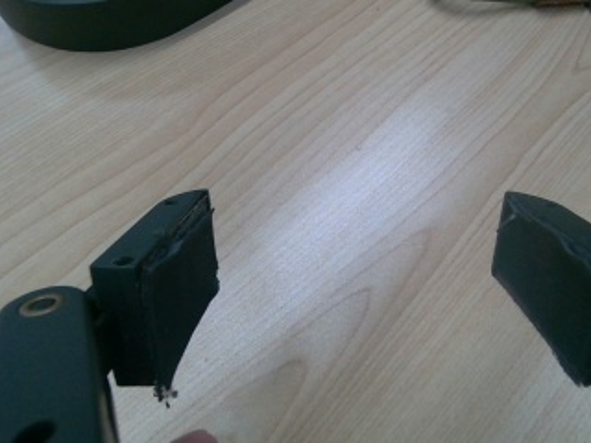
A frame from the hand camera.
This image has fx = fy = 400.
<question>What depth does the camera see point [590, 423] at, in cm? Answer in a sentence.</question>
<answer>Relative to the camera, point [590, 423] sits at a depth of 13.9 cm.</answer>
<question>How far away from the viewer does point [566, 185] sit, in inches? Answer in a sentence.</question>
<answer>The range from the camera to point [566, 185] is 7.2 in.</answer>
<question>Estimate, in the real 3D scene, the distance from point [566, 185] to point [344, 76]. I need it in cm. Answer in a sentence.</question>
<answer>A string stretched from point [566, 185] to point [344, 76] would measure 12.6 cm.</answer>
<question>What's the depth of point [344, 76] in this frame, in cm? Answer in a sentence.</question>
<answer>The estimated depth of point [344, 76] from the camera is 21.9 cm.</answer>
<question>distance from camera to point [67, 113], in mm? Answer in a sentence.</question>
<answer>In camera coordinates, point [67, 113] has a depth of 216 mm.</answer>
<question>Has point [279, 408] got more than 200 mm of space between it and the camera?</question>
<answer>No</answer>
